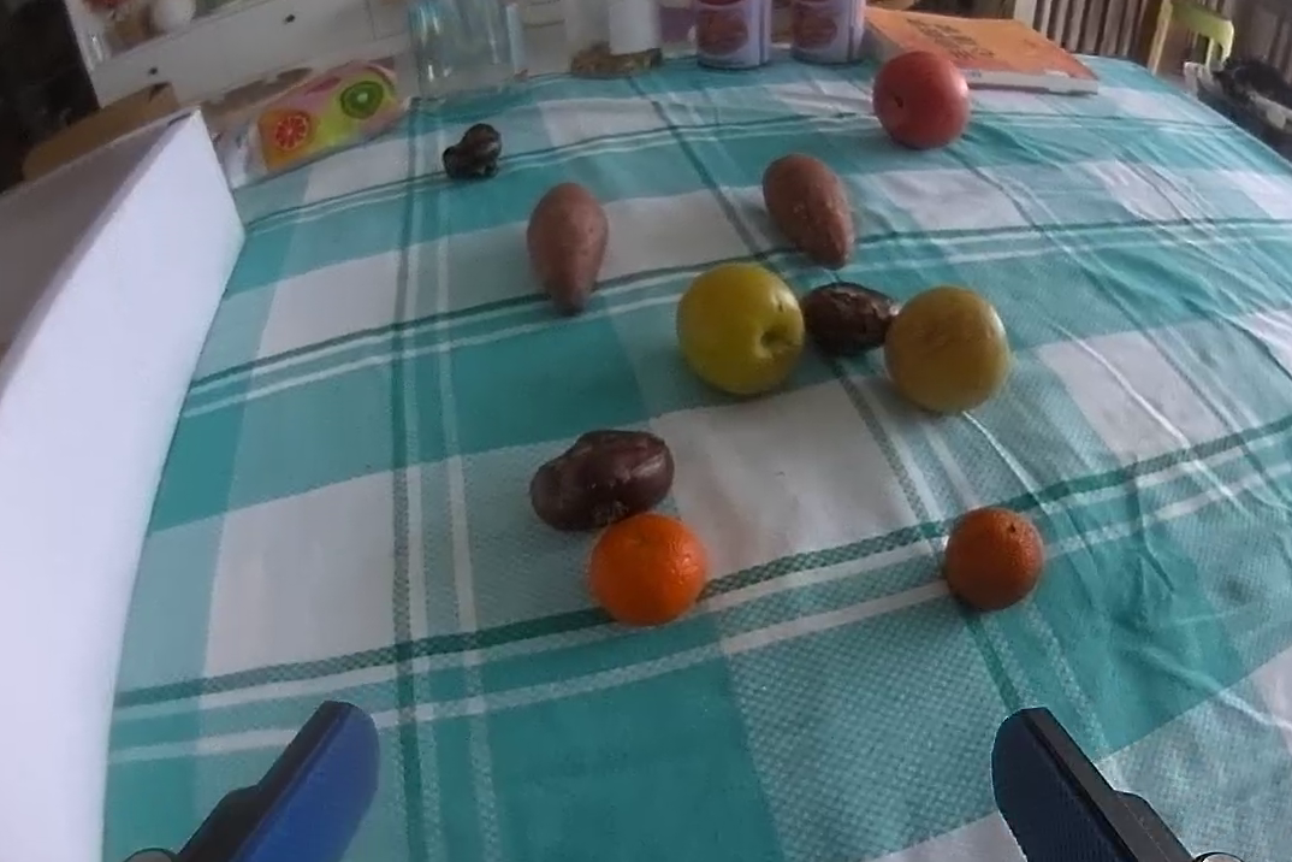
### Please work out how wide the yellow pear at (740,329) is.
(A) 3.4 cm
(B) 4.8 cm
B

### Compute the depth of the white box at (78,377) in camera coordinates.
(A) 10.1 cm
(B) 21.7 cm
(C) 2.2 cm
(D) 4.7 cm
B

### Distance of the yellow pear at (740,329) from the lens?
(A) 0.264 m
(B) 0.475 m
A

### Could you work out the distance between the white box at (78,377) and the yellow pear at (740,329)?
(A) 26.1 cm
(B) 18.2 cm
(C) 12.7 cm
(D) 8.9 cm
A

